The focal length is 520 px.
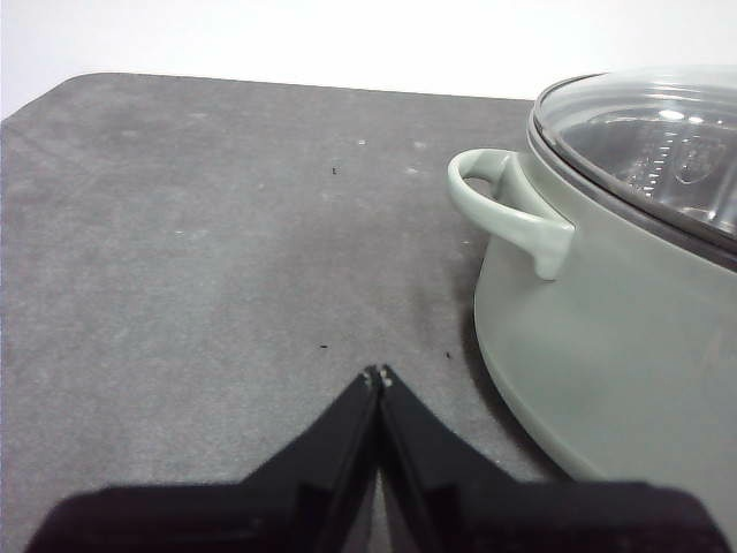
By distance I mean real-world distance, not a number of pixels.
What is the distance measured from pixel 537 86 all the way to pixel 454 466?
0.772m

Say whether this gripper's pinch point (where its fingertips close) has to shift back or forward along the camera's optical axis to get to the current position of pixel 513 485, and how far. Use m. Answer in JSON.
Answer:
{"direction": "back", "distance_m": 0.075}

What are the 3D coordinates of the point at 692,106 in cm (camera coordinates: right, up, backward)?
(18.6, 10.1, -31.1)

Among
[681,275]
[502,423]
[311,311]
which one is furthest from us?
[311,311]

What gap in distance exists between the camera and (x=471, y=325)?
1.095 feet

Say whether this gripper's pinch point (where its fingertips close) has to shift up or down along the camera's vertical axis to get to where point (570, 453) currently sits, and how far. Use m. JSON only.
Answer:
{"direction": "down", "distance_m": 0.047}

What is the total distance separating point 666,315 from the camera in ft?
0.558

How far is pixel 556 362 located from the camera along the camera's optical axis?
0.213 m

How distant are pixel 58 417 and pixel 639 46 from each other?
0.806m

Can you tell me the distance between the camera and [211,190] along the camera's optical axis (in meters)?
0.452

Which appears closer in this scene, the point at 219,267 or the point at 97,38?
the point at 219,267

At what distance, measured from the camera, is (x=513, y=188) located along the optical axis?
0.227 metres

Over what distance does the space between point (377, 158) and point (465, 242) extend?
172 millimetres

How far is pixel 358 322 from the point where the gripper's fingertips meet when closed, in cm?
19.5

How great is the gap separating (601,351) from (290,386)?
158 mm

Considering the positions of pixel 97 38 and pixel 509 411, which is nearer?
pixel 509 411

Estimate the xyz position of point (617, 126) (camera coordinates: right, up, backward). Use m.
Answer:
(0.137, 0.086, -0.299)

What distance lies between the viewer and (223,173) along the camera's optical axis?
483 millimetres

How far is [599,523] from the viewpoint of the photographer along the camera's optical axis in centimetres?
5.2

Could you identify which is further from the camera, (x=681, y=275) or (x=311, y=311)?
(x=311, y=311)

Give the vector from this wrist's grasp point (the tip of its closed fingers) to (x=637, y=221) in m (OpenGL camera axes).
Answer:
(0.085, 0.045, -0.038)

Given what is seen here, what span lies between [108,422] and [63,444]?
0.020 meters

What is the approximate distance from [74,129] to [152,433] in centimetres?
42.0

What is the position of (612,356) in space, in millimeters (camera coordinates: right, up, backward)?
(85, -29, -190)

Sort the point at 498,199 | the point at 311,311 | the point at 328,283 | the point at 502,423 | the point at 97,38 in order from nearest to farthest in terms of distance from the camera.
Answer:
1. the point at 498,199
2. the point at 502,423
3. the point at 311,311
4. the point at 328,283
5. the point at 97,38

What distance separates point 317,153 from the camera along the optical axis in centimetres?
53.9

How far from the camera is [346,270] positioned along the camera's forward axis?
0.372 m
